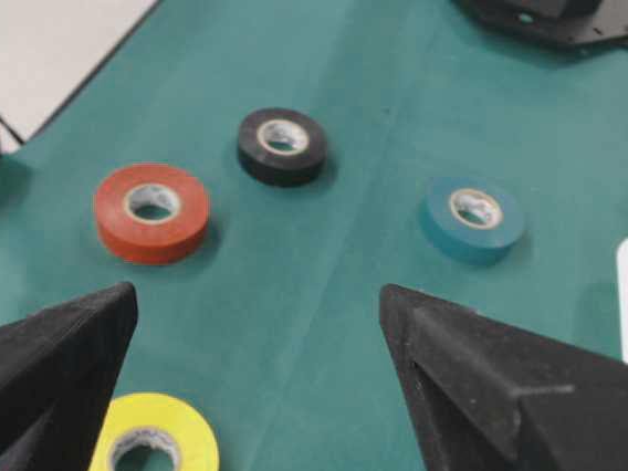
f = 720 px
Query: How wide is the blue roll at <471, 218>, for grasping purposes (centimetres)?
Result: roughly 6.5 centimetres
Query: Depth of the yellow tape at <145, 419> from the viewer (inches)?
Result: roughly 13.9 inches
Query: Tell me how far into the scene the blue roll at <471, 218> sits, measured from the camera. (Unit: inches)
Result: roughly 19.4 inches
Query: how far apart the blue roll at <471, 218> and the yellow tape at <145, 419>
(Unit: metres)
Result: roughly 0.267 metres
